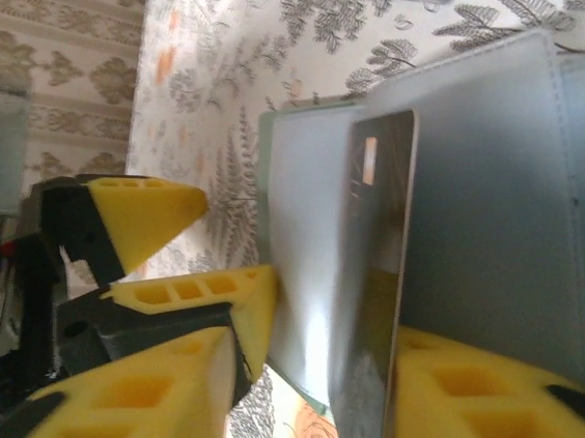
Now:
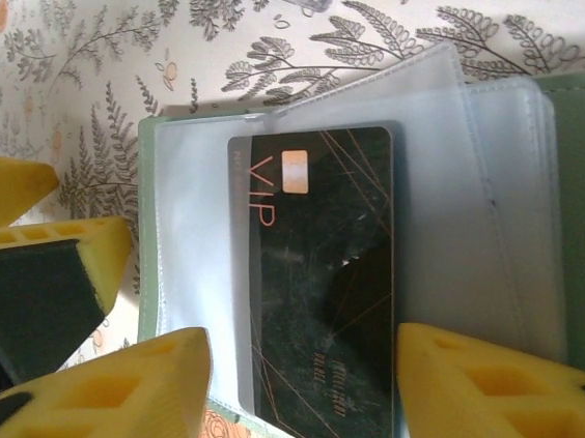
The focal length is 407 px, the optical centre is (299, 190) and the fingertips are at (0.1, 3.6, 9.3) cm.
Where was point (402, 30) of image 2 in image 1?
[545, 4]
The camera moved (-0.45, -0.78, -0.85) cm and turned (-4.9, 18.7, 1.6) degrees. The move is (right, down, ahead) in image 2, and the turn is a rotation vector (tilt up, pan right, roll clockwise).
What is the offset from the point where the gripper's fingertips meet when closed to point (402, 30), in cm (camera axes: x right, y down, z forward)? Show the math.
In image 1: (545, 4)
Lens distortion: small
Without the rotation = (545, 4) rotated by (4.9, -18.7, -1.6) degrees = (390, -18)
Disparity in y = -18 - 30 = -48 px
Pixels from centre = -18 - 190 = -208 px
Depth = (focal length * move down - pixels from centre * move ahead) / disparity = (407 * (-0.78) - (-208) * (-0.85)) / (-48) = (-317.46 - 176.8) / (-48) = -494.26 / (-48) = 10.3 cm
Right of the camera = (x - centre x) * depth / focal length = (402 - 299) * 10.3 / 407 = 2.6 cm
Down from the camera = (y - centre y) * depth / focal length = (30 - 190) * 10.3 / 407 = -4.0 cm
From the fingertips = (right, down, depth) - fingertips = (2.6, -4.0, 10.3) - (0.1, 3.6, 9.3) = (2.5, -7.6, 1.0) cm
Would the fingertips close on that exact spot? no
